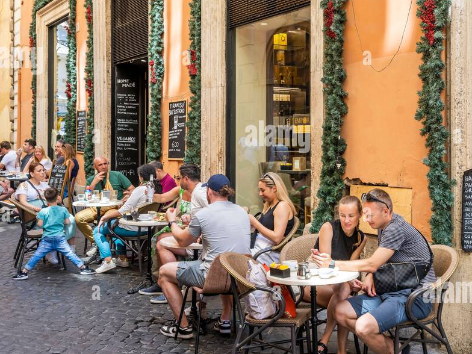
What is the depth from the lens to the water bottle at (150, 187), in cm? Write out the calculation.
Edges: (151, 174), (149, 203)
Actual span across the view ≈ 35.5 cm
Span in the image = √((151 - 149)² + (203 - 174)²) = 29 px
Focal length ≈ 620 px
Distance = focal length × actual span / span in the image = 620 × 35.5 / 29 = 759.0 cm
